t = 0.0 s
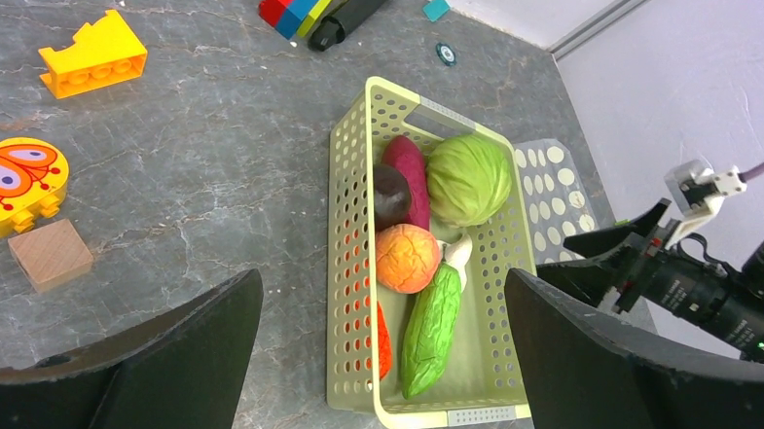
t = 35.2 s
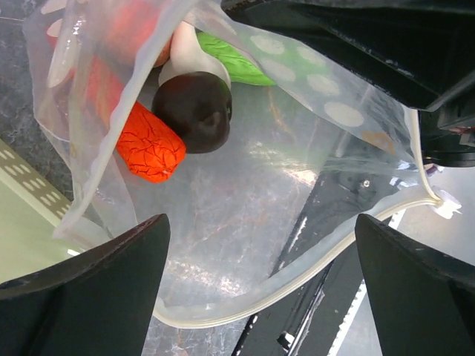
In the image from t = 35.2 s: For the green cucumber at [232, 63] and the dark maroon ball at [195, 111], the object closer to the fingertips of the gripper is the dark maroon ball.
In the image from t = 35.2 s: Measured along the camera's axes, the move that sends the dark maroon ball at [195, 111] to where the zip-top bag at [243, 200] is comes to 29 millimetres to the right, 73 millimetres down and 102 millimetres forward.
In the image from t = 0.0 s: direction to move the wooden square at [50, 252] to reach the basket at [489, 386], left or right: right
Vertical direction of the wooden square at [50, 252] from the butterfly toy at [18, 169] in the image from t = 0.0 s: down
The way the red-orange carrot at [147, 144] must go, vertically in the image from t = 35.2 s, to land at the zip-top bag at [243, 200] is down.
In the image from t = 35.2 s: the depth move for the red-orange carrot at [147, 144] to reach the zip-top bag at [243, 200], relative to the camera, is farther
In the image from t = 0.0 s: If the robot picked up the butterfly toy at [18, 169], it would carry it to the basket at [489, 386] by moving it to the right in the frame.
